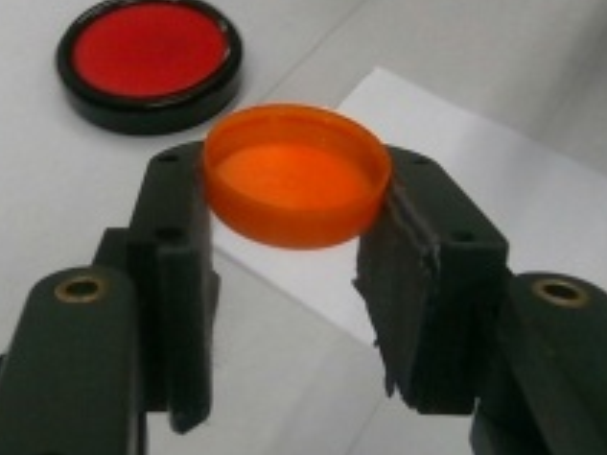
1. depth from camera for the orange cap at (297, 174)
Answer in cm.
8.6 centimeters
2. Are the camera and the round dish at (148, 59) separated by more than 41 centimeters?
No
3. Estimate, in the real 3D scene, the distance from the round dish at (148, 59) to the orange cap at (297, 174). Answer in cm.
16.0 centimeters
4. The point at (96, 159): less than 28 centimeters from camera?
Yes
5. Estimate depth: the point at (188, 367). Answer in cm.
7.8 centimeters
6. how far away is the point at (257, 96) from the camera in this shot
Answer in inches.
9.3 inches
